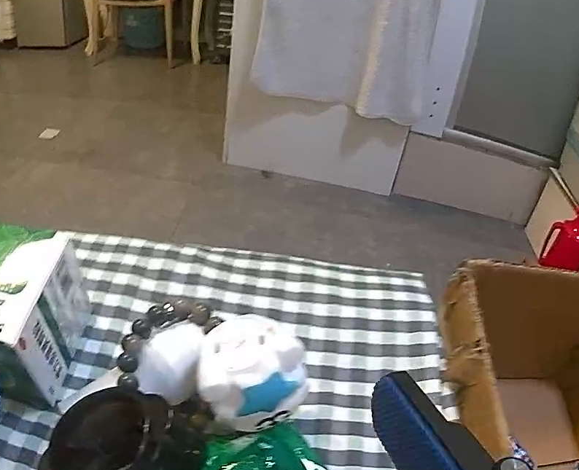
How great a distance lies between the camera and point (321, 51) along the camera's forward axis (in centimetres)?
127.7

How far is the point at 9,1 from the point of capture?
2.308 m

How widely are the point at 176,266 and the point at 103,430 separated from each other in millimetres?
145

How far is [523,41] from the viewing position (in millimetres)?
1252

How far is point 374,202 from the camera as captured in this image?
1.554 m

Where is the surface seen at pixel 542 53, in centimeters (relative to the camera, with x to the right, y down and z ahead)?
(88.5, -58.9, 126.0)

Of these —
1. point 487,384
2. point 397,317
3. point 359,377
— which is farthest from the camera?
point 397,317

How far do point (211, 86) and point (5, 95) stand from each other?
1.076m

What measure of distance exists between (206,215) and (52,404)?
1.134 m

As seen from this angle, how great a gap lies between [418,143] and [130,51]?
1.953m

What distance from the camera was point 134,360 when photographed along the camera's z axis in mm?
219

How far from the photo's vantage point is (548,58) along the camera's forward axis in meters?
1.262

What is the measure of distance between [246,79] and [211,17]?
50.55 inches

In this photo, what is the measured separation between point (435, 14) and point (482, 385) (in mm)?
1278

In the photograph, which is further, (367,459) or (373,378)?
(373,378)

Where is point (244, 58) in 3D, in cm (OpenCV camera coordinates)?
(-12.2, -54.8, 132.7)

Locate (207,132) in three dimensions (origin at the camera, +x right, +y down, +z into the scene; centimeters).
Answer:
(-32.2, -41.6, 176.5)

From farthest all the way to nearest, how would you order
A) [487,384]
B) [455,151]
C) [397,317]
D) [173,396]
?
[455,151], [397,317], [487,384], [173,396]

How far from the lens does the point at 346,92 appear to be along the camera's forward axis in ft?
4.465

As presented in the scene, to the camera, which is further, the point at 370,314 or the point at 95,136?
the point at 95,136

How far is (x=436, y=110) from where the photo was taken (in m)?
1.432

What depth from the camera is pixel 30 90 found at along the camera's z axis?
1957 mm

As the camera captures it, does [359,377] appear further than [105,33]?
No
